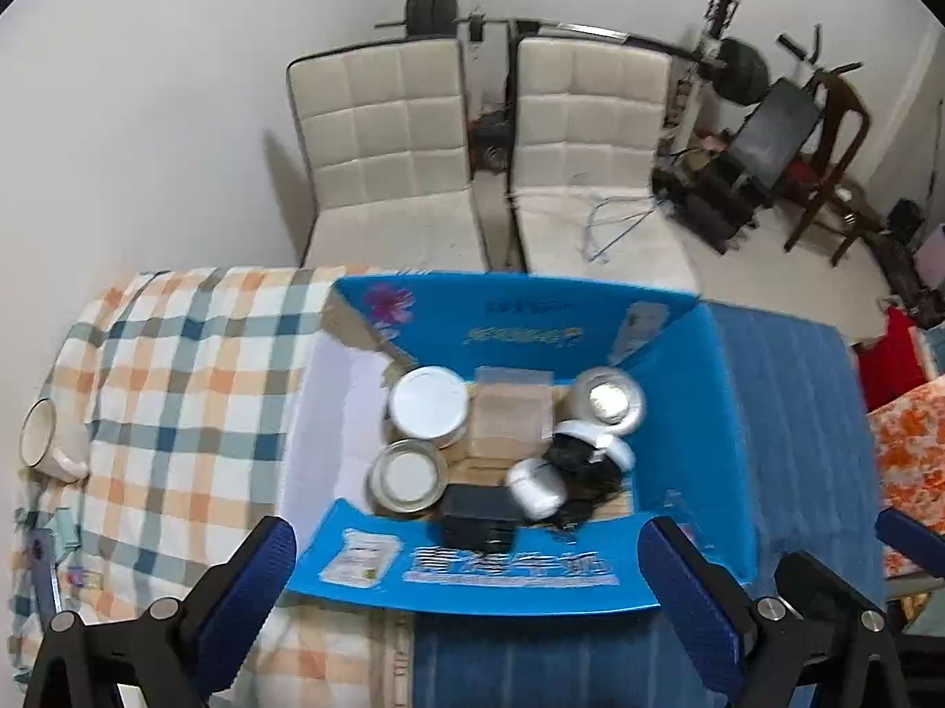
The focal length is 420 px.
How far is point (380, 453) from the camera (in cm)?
36.9
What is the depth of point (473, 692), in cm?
30.6
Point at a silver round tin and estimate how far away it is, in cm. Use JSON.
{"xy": [607, 399], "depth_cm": 35.4}
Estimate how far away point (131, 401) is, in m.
0.42
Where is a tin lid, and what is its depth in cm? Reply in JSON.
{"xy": [408, 476], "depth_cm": 36.3}
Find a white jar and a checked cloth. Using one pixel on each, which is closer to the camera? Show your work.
White jar: at (428, 403), depth ≈ 37.5 cm
Checked cloth: at (187, 410), depth ≈ 41.8 cm
Compare the depths: 37.5 < 41.8
Closer to the camera: white jar
